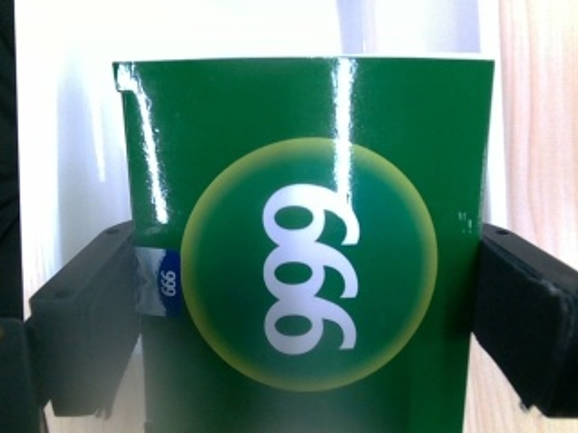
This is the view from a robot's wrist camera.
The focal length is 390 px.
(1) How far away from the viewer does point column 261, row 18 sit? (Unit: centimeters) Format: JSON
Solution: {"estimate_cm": 27.2}
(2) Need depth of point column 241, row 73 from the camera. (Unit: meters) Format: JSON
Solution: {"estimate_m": 0.075}
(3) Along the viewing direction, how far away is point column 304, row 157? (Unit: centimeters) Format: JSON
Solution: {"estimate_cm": 7.8}
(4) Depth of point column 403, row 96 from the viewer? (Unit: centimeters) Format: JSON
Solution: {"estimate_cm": 7.7}
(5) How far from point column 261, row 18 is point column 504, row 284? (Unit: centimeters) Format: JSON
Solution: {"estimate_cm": 25.3}
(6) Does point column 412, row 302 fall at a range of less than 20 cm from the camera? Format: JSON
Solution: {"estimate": true}
